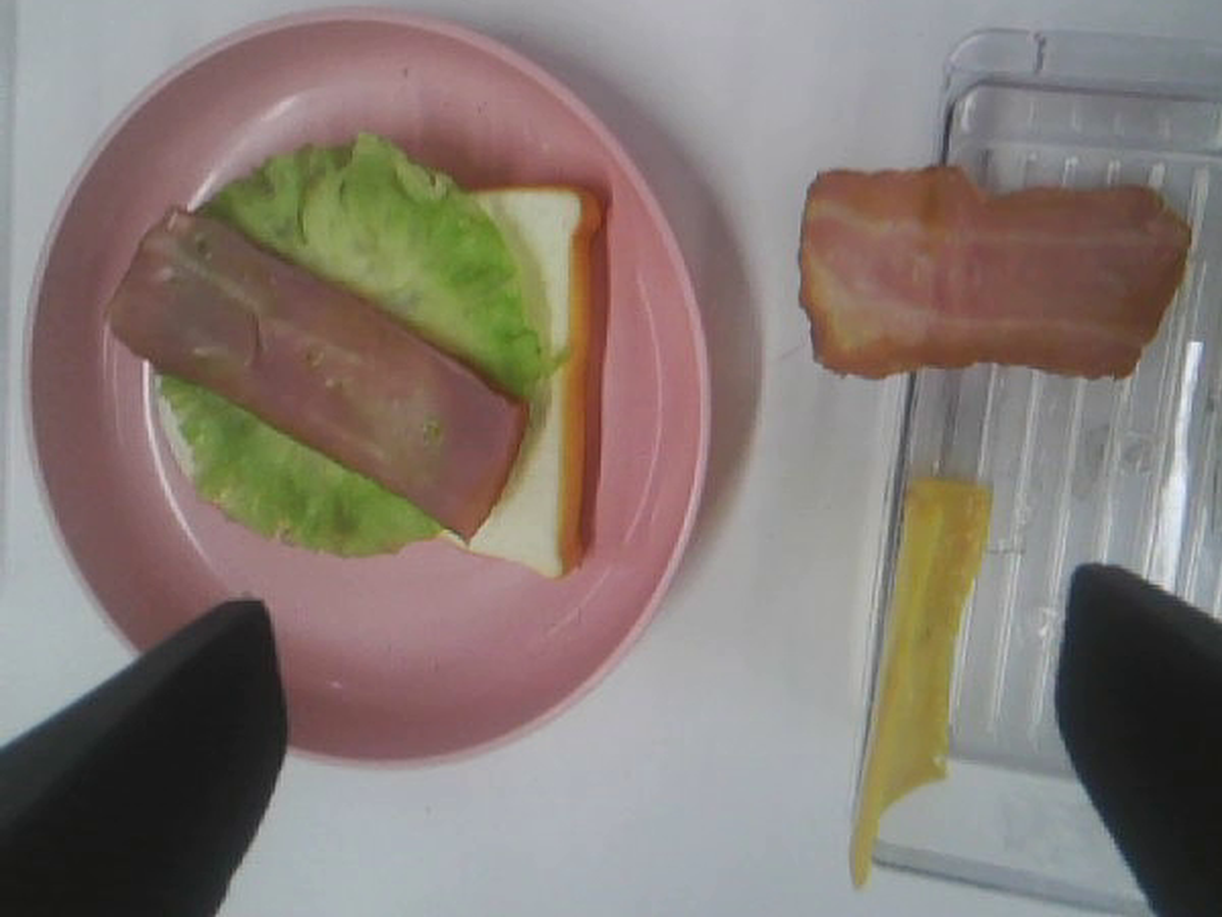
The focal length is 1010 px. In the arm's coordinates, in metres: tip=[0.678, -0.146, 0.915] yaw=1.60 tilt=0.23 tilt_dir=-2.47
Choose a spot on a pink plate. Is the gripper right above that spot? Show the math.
Pink plate: at (432, 651)
Going straight down, the gripper lands at: (724, 389)
Offset right in the image ≈ -0.087 m
Offset up in the image ≈ -0.083 m
Image right, in the arm's axes = (cos(yaw), sin(yaw)) = (cos(1.60), sin(1.60)) = (-0.029, 1.000)
Image up, in the arm's axes = (-sin(yaw), cos(yaw)) = (-1.000, -0.029)
Move = offset right * image right + offset up * image up = -0.087 * (-0.029, 1.000) + (-0.083) * (-1.000, -0.029) = (0.086, -0.085) m
Goal = tip + move = (0.678, -0.146) + (0.086, -0.085) = (0.764, -0.231) m
Distance to move = sqrt(0.086^2 + (-0.085)^2) = 0.121 m
Lined up (within 0.02 m)? 0.121 >= 0.02, so no
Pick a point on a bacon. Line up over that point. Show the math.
Bacon: at (929, 270)
Going straight down, the gripper lands at: (724, 389)
Offset right in the image ≈ 0.048 m
Offset up in the image ≈ 0.040 m
Image right, in the arm's axes = (cos(yaw), sin(yaw)) = (cos(1.60), sin(1.60)) = (-0.029, 1.000)
Image up, in the arm's axes = (-sin(yaw), cos(yaw)) = (-1.000, -0.029)
Move = offset right * image right + offset up * image up = 0.048 * (-0.029, 1.000) + 0.040 * (-1.000, -0.029) = (-0.041, 0.047) m
Goal = tip + move = (0.678, -0.146) + (-0.041, 0.047) = (0.637, -0.099) m
Distance to move = sqrt((-0.041)^2 + 0.047^2) = 0.062 m
Lined up already (within 0.02 m)? 0.062 >= 0.02, so no
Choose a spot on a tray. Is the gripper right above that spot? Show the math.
Tray: at (1147, 473)
Going straight down, the gripper lands at: (724, 389)
Offset right in the image ≈ 0.119 m
Offset up in the image ≈ -0.019 m
Image right, in the arm's axes = (cos(yaw), sin(yaw)) = (cos(1.60), sin(1.60)) = (-0.029, 1.000)
Image up, in the arm's axes = (-sin(yaw), cos(yaw)) = (-1.000, -0.029)
Move = offset right * image right + offset up * image up = 0.119 * (-0.029, 1.000) + (-0.019) * (-1.000, -0.029) = (0.016, 0.120) m
Goal = tip + move = (0.678, -0.146) + (0.016, 0.120) = (0.694, -0.026) m
Distance to move = sqrt(0.016^2 + 0.120^2) = 0.121 m
Lined up (within 0.02 m)? 0.121 >= 0.02, so no
